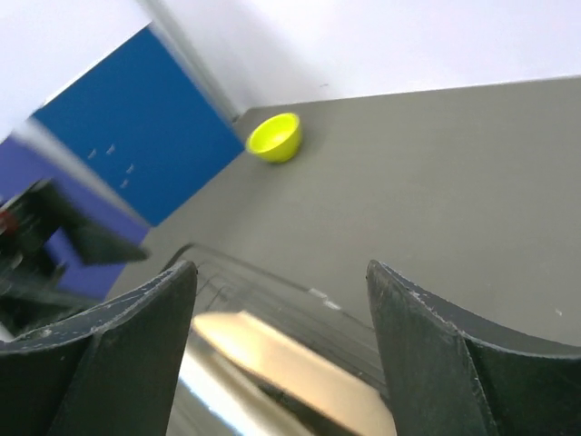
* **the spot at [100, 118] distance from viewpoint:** 68 centimeters
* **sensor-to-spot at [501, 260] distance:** 39 centimeters
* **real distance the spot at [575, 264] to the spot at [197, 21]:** 84 centimeters
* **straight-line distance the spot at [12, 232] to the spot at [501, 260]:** 49 centimeters
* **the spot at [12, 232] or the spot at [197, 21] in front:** the spot at [12, 232]
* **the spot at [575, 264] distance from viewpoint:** 36 centimeters
